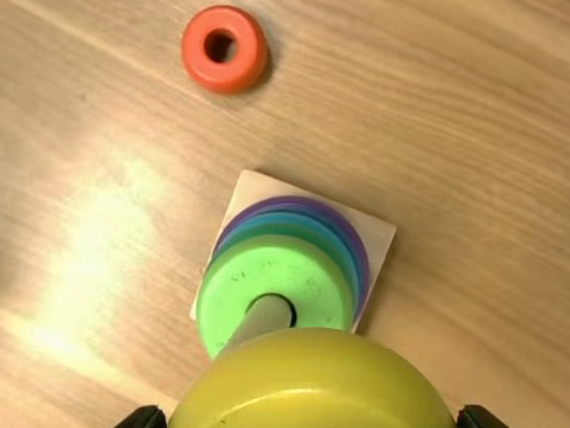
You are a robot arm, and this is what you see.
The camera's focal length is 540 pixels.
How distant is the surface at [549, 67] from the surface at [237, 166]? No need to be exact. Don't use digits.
Seventeen centimetres.
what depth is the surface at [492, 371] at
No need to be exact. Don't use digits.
Twenty-nine centimetres.
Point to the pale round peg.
[270, 316]
